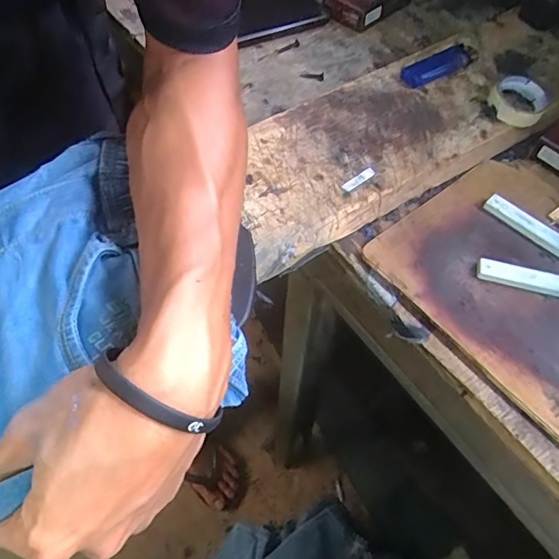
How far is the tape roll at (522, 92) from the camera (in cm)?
42.6
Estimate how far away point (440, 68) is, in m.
0.45
